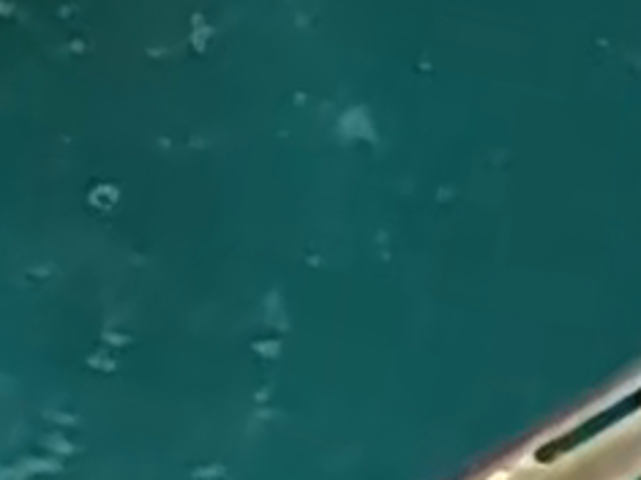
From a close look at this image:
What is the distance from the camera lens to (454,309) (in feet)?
1.05

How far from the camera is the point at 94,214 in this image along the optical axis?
0.32m

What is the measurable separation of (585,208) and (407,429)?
0.172ft

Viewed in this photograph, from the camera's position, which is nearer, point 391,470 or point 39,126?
point 391,470

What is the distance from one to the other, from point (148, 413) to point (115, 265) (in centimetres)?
2.7

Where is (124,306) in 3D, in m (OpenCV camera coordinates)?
(-0.030, 0.010, 0.312)

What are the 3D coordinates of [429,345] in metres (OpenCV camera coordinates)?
(0.017, 0.016, 0.317)

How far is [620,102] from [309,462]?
0.09m

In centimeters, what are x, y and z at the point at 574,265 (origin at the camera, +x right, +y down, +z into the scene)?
(4.0, 0.4, 32.7)

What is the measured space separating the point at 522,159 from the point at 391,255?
0.097 feet

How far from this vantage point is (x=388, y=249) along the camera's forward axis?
1.066 ft

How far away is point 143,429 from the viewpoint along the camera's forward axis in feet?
0.98

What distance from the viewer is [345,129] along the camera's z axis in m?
0.34

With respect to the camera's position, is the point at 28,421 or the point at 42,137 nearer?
the point at 28,421

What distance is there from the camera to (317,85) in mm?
341

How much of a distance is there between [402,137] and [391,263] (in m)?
0.02

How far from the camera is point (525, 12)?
0.36m

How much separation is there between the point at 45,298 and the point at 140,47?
54mm

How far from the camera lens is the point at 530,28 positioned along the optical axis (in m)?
0.35
